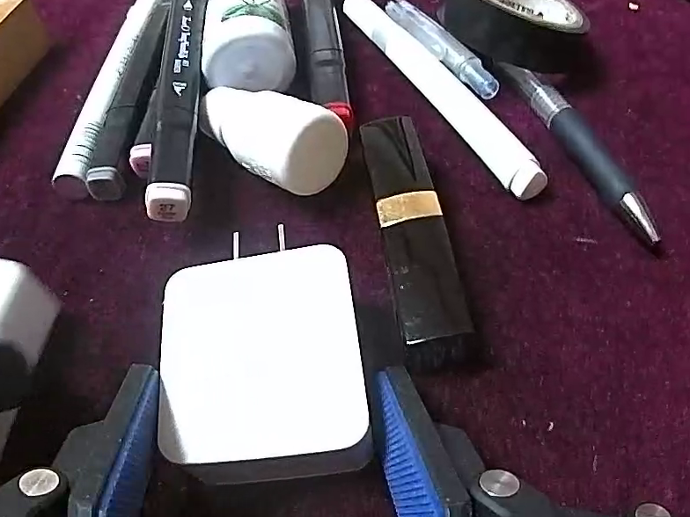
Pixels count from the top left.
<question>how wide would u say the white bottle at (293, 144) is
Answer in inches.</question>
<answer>1.0 inches</answer>
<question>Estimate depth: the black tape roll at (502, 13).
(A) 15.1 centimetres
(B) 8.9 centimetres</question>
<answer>A</answer>
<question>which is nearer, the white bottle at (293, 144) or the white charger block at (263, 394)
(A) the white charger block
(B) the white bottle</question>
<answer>A</answer>
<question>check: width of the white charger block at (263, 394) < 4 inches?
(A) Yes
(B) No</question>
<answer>A</answer>
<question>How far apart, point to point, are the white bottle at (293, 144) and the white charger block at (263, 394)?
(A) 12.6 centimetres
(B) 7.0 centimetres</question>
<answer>B</answer>
